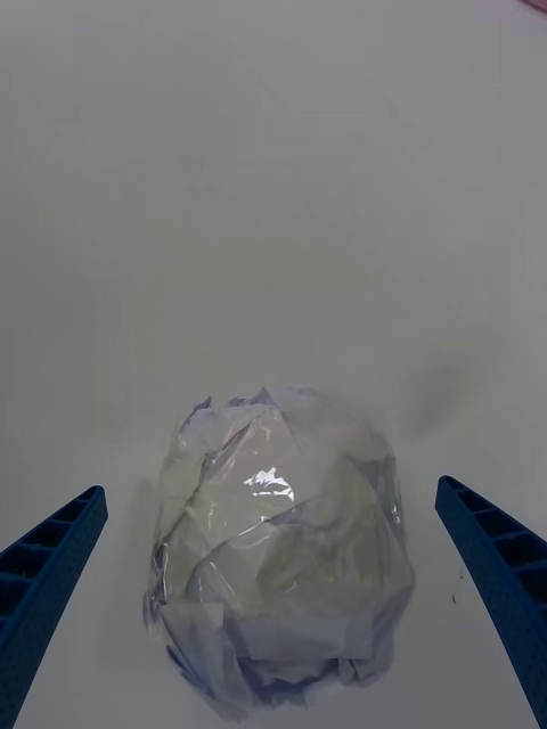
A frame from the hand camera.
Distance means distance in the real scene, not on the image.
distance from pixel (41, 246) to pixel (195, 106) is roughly 88 mm
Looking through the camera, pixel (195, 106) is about 191 mm away.
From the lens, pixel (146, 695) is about 151 mm away.
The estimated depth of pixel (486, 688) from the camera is 149 mm.
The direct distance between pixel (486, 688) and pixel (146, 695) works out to 115 mm.
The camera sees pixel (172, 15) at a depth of 200 mm.
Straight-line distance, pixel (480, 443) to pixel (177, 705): 140 mm.
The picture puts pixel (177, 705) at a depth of 150 mm.
